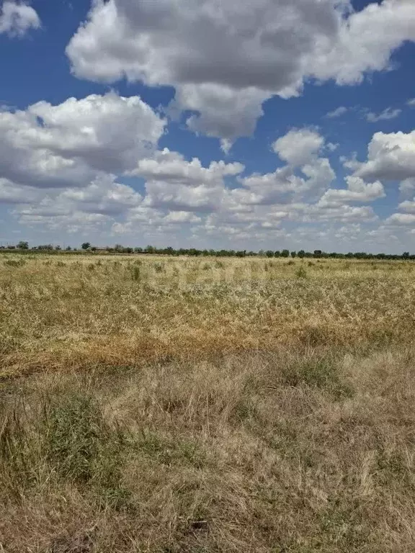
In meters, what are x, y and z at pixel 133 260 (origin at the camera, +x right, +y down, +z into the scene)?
(-9.65, -2.12, 59.31)

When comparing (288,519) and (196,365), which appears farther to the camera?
(196,365)

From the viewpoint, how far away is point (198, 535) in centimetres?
385

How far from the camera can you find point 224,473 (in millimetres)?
4637

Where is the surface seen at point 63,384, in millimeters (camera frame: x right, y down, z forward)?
(-2270, 1704, 7133)

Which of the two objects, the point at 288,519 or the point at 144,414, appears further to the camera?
the point at 144,414

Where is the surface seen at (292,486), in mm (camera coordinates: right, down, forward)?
(846, 2080, 4496)

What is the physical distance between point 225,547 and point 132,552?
76 cm

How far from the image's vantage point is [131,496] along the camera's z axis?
13.6 feet

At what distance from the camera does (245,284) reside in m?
28.2

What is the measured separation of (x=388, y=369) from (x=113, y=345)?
638 cm

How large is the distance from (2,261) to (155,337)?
3141cm

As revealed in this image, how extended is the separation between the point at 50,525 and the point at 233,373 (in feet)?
15.3

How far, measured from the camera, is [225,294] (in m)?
22.4

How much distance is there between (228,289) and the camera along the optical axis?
970 inches

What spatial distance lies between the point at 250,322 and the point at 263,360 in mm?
6120

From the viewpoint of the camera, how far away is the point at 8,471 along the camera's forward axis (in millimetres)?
4379

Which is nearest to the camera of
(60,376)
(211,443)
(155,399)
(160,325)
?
(211,443)

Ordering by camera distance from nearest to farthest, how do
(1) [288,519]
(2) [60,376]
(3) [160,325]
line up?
(1) [288,519] < (2) [60,376] < (3) [160,325]

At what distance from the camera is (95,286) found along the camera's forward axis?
78.2 ft

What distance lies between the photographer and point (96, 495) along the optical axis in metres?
4.12

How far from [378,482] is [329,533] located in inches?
42.7
